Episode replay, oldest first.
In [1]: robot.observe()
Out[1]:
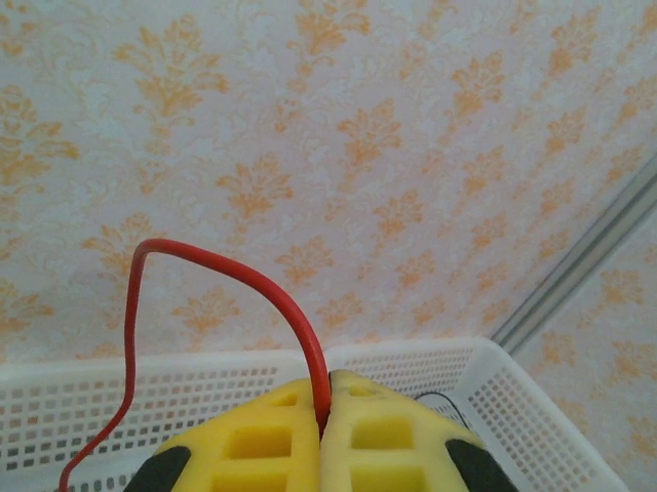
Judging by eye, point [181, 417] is 381 mm from the camera.
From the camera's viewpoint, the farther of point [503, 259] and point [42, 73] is point [503, 259].
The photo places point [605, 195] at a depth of 507 mm.
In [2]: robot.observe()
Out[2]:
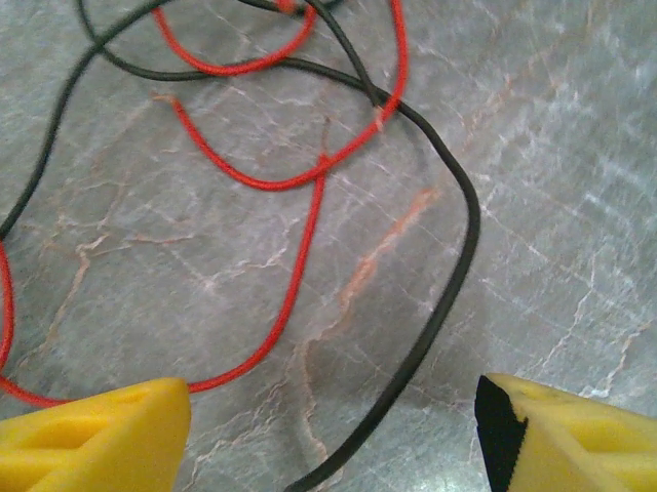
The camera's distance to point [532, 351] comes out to 134 mm.
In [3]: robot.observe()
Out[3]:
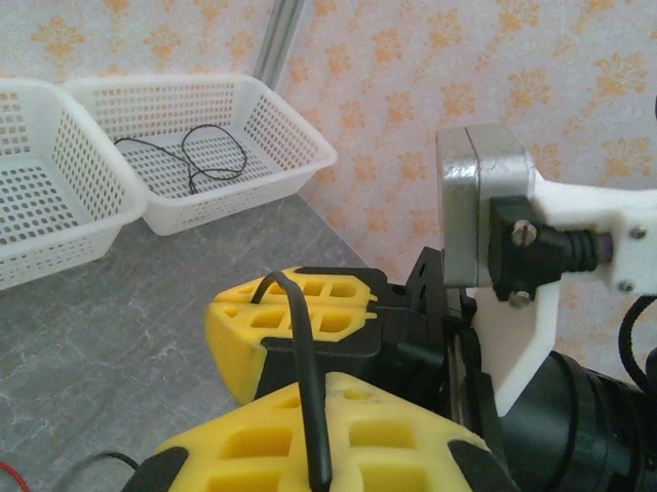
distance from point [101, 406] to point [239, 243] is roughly 285 mm
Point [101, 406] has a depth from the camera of 396 mm.
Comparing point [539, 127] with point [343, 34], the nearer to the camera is point [539, 127].
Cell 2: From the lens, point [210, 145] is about 156 mm away.
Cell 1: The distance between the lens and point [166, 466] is 57 mm.
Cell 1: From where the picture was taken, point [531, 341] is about 620 mm away.
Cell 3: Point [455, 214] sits 107 mm from the camera.
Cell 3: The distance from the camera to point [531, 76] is 504 mm.
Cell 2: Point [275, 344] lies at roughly 144 mm from the camera.
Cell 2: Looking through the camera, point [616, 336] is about 132 mm away.
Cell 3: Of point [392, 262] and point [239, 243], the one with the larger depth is point [392, 262].
